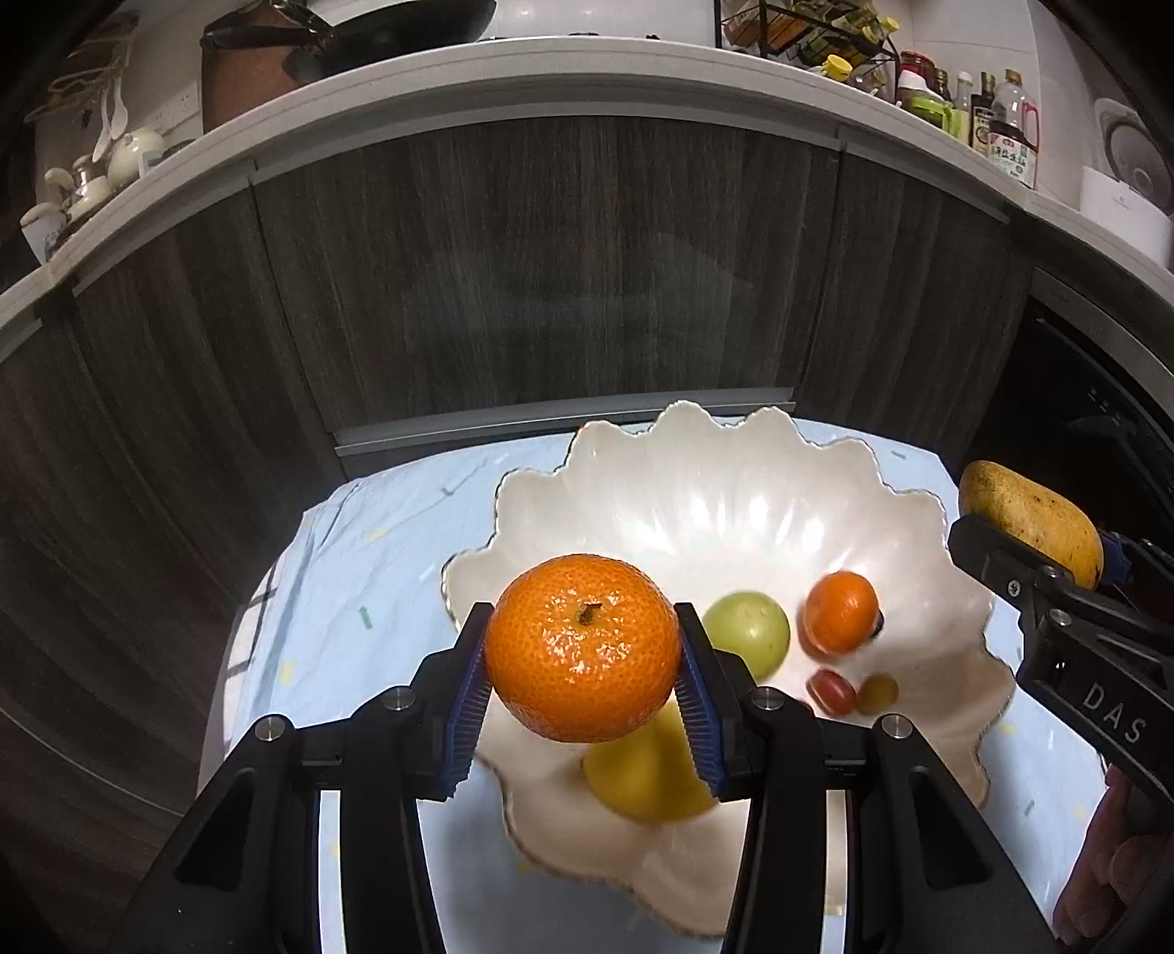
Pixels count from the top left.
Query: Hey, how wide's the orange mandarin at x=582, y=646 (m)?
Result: 0.043 m or so.
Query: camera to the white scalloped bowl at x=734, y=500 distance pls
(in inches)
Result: Close to 10.9 in.
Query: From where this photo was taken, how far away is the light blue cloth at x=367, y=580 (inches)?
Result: Estimated at 10.4 in.
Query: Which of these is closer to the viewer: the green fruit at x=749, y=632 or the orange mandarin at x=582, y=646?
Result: The orange mandarin is closest.
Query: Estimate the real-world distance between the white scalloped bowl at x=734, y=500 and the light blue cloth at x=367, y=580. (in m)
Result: 0.241 m or so.
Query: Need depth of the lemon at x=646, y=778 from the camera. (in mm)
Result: 139 mm or so.
